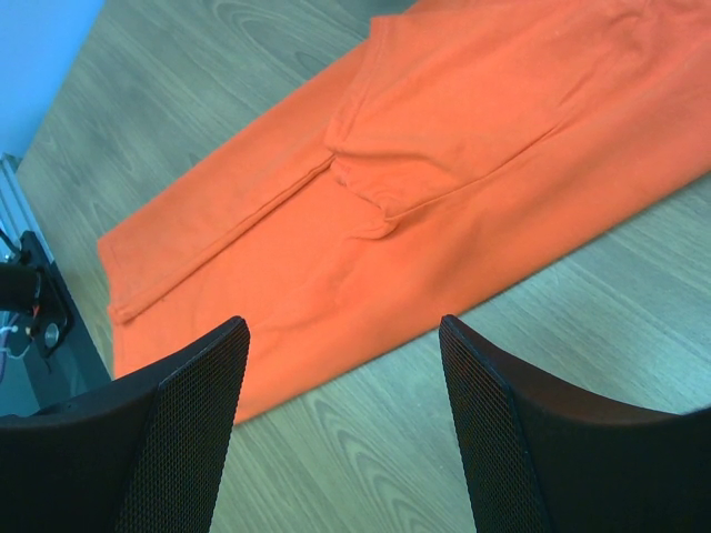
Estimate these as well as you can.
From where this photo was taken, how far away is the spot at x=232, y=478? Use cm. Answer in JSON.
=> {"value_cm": 36.7}
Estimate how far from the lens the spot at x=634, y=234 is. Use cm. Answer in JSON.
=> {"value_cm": 25.1}
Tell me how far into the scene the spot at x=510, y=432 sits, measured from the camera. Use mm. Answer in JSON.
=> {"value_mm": 82}
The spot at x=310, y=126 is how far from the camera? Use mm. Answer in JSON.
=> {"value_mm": 369}
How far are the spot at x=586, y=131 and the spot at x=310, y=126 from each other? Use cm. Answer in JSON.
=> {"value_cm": 21.1}
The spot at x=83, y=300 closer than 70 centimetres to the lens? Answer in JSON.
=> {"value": true}
